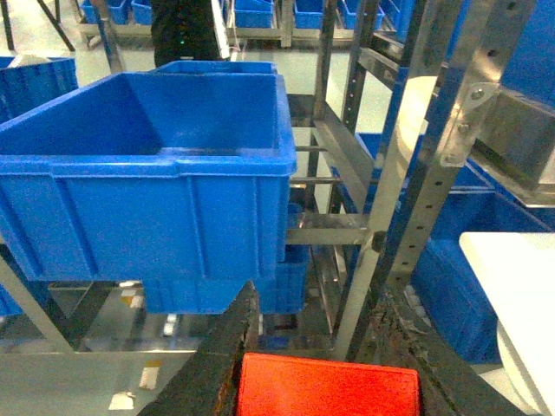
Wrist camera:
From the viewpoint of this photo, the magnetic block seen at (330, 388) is 2.6 inches away.
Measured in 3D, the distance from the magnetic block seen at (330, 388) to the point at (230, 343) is 0.9 inches.
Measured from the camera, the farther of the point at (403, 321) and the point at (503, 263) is the point at (503, 263).
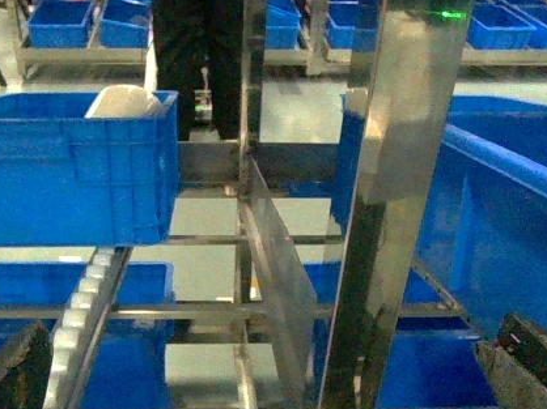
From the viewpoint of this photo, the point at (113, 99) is 35.2 inches away.
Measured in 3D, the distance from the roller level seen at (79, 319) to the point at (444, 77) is 16.2 inches.
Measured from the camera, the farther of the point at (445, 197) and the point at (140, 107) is the point at (140, 107).
